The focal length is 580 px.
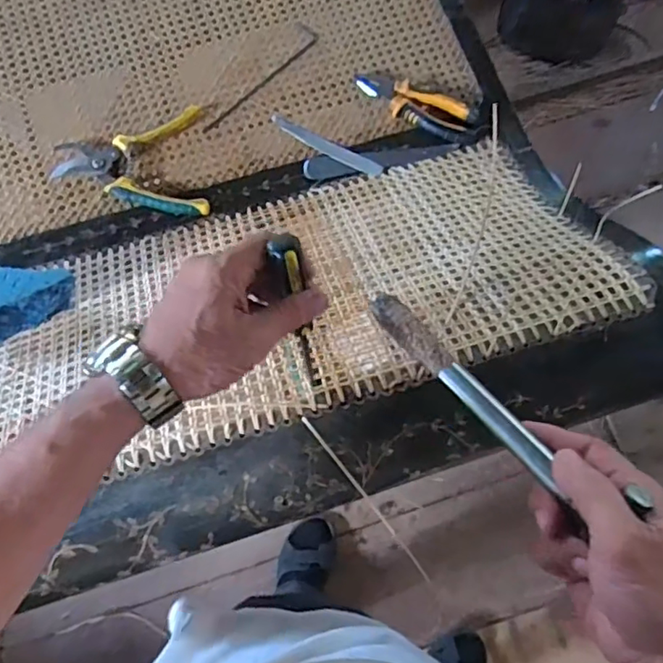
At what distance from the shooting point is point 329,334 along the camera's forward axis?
0.531 meters

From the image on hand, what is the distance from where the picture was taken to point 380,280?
0.571m

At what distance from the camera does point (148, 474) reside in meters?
0.462

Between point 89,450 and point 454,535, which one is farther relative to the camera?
point 454,535

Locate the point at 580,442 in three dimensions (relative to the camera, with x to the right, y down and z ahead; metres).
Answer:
(0.160, 0.071, 0.370)

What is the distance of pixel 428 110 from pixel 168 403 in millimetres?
529

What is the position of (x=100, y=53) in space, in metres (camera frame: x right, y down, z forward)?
(-0.292, -0.351, 0.730)

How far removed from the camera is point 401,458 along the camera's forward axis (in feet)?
1.579

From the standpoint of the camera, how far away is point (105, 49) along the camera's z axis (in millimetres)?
733

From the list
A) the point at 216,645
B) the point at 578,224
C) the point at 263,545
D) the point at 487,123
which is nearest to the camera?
the point at 216,645

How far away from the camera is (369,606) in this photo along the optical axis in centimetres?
120.2

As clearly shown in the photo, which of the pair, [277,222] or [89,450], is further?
[277,222]

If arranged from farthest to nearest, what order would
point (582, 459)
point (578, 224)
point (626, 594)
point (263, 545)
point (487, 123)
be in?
1. point (263, 545)
2. point (487, 123)
3. point (578, 224)
4. point (582, 459)
5. point (626, 594)

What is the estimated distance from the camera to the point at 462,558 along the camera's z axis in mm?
1241

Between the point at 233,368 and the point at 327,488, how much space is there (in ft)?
0.562

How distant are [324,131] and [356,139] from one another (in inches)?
1.60

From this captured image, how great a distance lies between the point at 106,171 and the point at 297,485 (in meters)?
0.438

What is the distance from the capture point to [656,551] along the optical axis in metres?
0.302

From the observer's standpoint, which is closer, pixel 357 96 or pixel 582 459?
pixel 582 459

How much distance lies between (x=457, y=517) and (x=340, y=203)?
859 millimetres

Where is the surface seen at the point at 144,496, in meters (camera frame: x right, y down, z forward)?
(-0.149, 0.131, 0.458)

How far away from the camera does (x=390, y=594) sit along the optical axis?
1205 millimetres

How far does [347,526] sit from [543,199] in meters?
0.849
